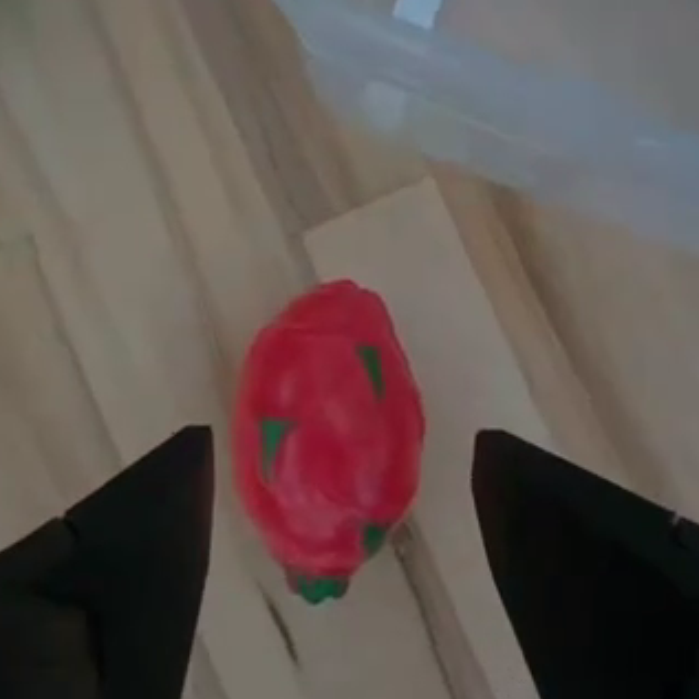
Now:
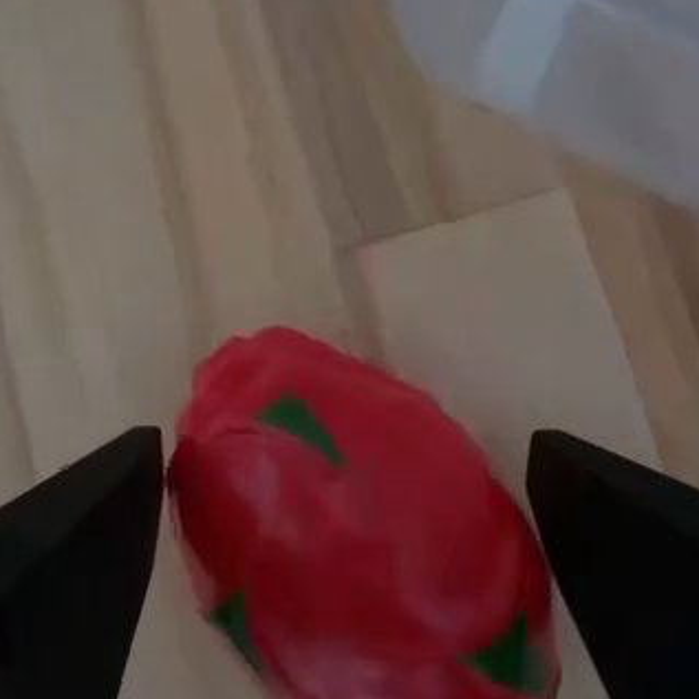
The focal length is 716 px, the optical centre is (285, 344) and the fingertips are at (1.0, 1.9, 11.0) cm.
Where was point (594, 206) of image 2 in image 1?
[451, 188]
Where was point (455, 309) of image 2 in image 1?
[370, 267]
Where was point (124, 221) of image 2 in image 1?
[137, 232]
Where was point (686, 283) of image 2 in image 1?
[515, 235]
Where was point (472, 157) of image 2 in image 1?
[367, 160]
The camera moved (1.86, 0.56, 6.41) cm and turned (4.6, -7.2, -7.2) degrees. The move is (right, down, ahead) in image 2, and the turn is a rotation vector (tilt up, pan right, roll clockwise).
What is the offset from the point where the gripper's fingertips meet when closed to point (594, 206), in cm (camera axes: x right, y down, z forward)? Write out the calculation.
In image 1: (451, 188)
Lens distortion: small
Without the rotation = (451, 188) rotated by (-4.6, 7.2, 7.2) degrees = (562, 271)
Disparity in y = 271 - 206 = 65 px
Pixels from centre = 271 - 344 = -73 px
Depth = (focal length · move down - pixels from centre · move ahead) / disparity = (716 · 0.56 - (-73) · 6.41) / 65 = (400.96 - (-467.93)) / 65 = 868.89 / 65 = 13.4 cm
Right of the camera = (x - centre x) · depth / focal length = (594 - 285) · 13.4 / 716 = 5.8 cm
Down from the camera = (y - centre y) · depth / focal length = (206 - 344) · 13.4 / 716 = -2.6 cm
From the fingertips = (right, down, depth) - fingertips = (5.8, -2.6, 13.4) - (1.0, 1.9, 11.0) = (4.8, -4.5, 2.4) cm
Between the fingers? no
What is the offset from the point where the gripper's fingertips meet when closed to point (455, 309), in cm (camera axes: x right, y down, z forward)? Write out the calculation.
In image 1: (370, 267)
Lens distortion: small
Without the rotation = (370, 267) rotated by (-4.6, 7.2, 7.2) degrees = (468, 341)
Disparity in y = 341 - 309 = 32 px
Pixels from centre = 341 - 344 = -3 px
Depth = (focal length · move down - pixels from centre · move ahead) / disparity = (716 · 0.56 - (-3) · 6.41) / 32 = (400.96 - (-19.23)) / 32 = 420.19 / 32 = 13.1 cm
Right of the camera = (x - centre x) · depth / focal length = (455 - 285) · 13.1 / 716 = 3.1 cm
Down from the camera = (y - centre y) · depth / focal length = (309 - 344) · 13.1 / 716 = -0.6 cm
From the fingertips = (right, down, depth) - fingertips = (3.1, -0.6, 13.1) - (1.0, 1.9, 11.0) = (2.1, -2.5, 2.1) cm
Between the fingers? no
